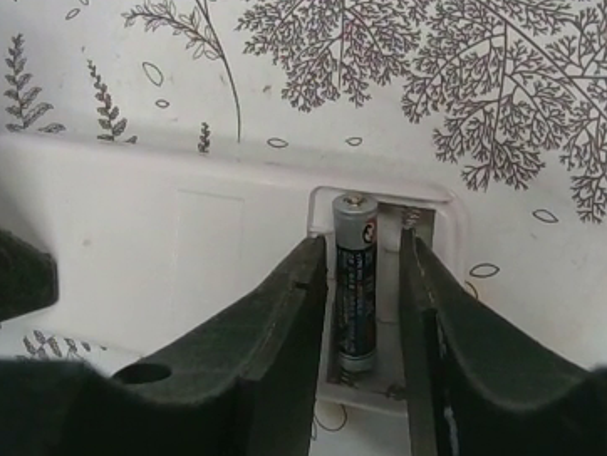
[request] Tell which is farther away: the point at (589, 31) or the point at (304, 118).
[reply] point at (304, 118)
[request] What is the distance between the camera and the point at (512, 69), in inches? Number only.
[reply] 5.9
[request] Along the viewing direction, how far away is the point at (584, 245), in inches? Number only.
[reply] 5.8
[request] Can you tell if the point at (163, 51) is more than 10 inches away from the camera? (Y/N)
[reply] N.
[request] Let me know the depth of the point at (138, 31). [inches] Number only.
[reply] 7.5
